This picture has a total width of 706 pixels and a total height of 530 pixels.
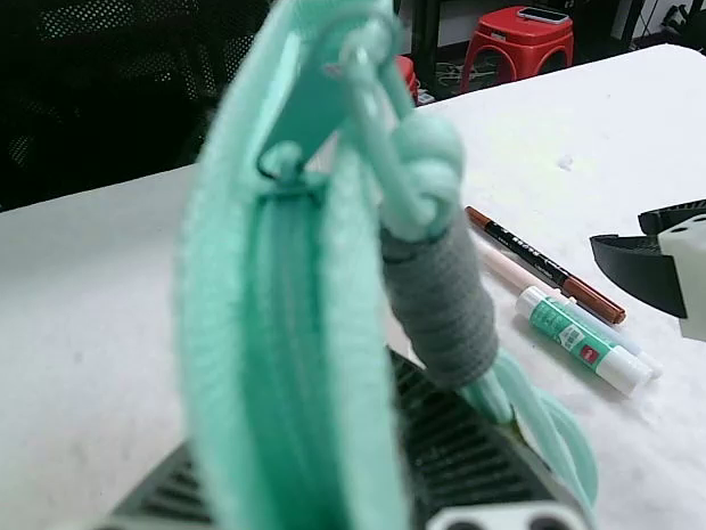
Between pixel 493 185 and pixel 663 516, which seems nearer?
pixel 663 516

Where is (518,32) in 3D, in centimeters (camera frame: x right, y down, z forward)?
(55.5, -77.9, 172.9)

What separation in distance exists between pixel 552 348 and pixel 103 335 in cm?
29.6

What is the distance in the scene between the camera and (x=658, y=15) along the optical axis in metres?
2.04

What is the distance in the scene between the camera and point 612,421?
11.32 inches

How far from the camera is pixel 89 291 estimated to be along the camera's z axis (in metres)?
0.38

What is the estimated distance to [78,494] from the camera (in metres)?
0.27

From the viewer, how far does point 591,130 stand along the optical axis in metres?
0.53

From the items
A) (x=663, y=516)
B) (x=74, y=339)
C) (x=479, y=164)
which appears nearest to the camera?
(x=663, y=516)

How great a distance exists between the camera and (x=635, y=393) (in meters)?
0.30

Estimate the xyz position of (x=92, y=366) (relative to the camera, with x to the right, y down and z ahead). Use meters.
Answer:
(-0.166, 0.065, 0.331)

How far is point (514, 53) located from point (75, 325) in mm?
1765

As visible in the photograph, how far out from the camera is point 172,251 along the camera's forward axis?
0.41 metres

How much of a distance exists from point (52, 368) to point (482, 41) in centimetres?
187.7

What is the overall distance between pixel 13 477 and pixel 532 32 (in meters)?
1.86

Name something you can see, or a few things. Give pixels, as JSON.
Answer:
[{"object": "pouch", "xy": [288, 333]}, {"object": "grey cord stopper", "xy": [441, 299]}]

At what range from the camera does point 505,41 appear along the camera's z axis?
1.77m

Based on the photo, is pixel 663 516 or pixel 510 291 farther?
pixel 510 291
